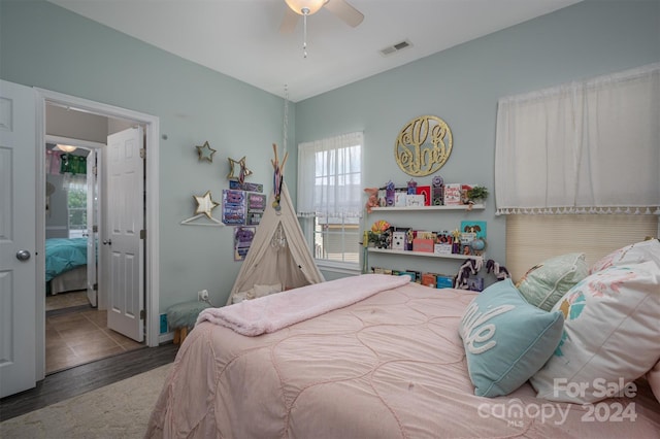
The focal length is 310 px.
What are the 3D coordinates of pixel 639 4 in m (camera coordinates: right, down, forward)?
(2.16, -1.50, 2.14)

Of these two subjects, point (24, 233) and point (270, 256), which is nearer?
point (24, 233)

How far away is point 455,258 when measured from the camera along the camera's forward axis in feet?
9.55

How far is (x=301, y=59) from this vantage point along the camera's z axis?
3.24 m

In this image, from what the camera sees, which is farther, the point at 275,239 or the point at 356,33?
the point at 275,239

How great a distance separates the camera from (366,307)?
5.92ft

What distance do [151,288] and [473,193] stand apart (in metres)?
3.18

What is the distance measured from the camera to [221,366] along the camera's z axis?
1.27 meters

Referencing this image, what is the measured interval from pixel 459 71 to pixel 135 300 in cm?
391

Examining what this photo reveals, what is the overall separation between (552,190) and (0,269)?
405 centimetres

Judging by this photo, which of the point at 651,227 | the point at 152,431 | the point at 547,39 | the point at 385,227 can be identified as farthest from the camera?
the point at 385,227

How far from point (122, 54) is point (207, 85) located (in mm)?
824

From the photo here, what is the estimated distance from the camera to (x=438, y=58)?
122 inches

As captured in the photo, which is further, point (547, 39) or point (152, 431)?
point (547, 39)

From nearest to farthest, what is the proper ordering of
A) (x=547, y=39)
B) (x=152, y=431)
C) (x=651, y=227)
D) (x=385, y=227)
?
(x=152, y=431)
(x=651, y=227)
(x=547, y=39)
(x=385, y=227)

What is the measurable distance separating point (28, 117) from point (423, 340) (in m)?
3.00

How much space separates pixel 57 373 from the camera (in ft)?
8.02

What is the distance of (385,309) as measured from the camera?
174cm

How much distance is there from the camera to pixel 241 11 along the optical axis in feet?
8.11

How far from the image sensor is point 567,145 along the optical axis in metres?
2.37

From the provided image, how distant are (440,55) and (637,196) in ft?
6.69

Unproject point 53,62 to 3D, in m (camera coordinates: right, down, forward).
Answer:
(-2.19, -1.24, 2.43)

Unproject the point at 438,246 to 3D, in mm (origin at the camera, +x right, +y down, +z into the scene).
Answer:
(1051, 264, 2973)
